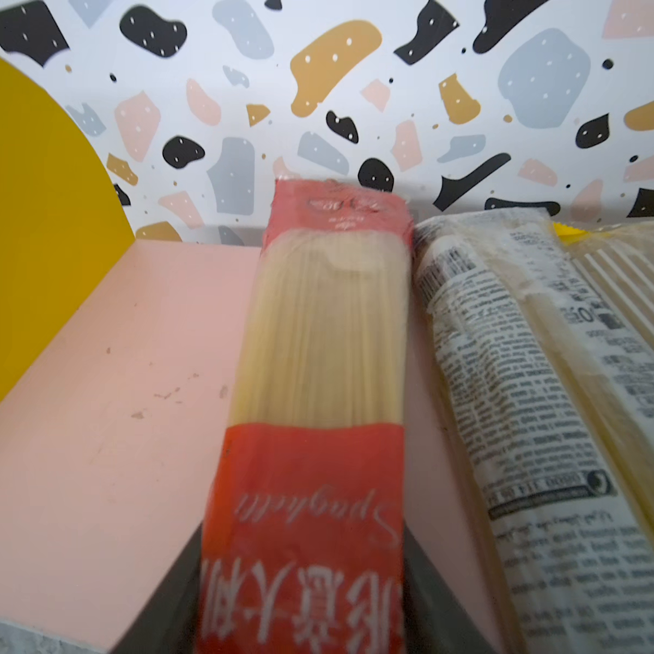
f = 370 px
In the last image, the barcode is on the right.
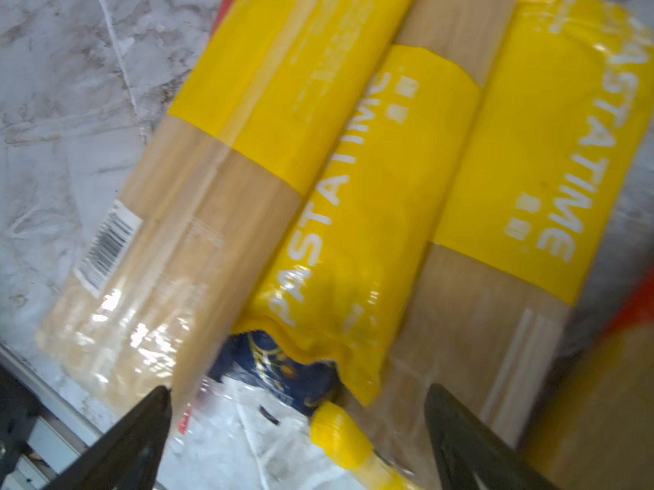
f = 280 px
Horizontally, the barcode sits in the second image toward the left.
